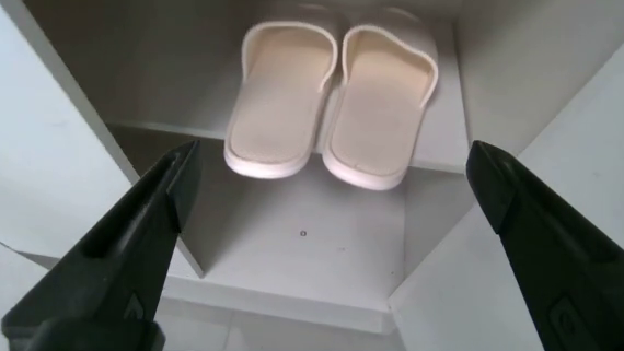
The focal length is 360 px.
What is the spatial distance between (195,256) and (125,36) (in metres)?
0.285

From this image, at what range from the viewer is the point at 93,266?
76mm

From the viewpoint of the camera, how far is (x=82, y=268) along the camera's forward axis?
7.5 cm

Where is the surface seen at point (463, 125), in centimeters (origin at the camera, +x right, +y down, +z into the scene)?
(13.9, -4.6, 32.5)

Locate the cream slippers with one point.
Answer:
[377,116]

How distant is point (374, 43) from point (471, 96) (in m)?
0.106

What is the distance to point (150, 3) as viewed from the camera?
15.97 inches

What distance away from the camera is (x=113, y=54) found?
37.2 cm

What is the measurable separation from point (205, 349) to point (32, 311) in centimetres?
53.7

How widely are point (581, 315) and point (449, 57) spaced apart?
0.339 m

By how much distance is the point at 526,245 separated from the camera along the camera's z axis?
0.097 m

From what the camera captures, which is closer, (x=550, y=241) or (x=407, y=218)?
(x=550, y=241)

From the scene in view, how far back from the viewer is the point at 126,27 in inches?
15.31

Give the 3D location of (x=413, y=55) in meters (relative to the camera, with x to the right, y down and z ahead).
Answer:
(0.094, -0.112, 0.327)

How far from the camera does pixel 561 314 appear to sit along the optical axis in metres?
0.085

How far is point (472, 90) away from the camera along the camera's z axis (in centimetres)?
33.9
